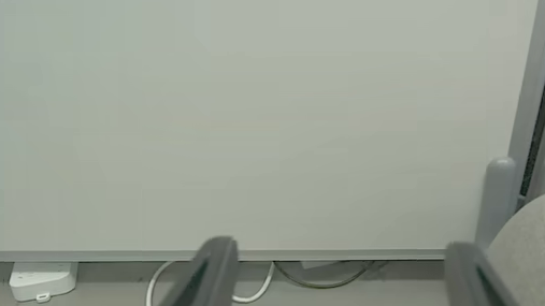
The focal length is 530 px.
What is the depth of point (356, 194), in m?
0.753
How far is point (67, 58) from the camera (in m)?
0.633
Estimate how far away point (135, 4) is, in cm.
59.9
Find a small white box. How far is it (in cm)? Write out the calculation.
Pixel: (44, 278)
Opposite edges: (9, 282), (75, 282)
Size in pixels = 75 - 9 = 66 px
Real size ~ 9.9 cm
Distance from the camera = focal length * real size / size in pixels = 530 * 9.9 / 66 = 79.5 cm
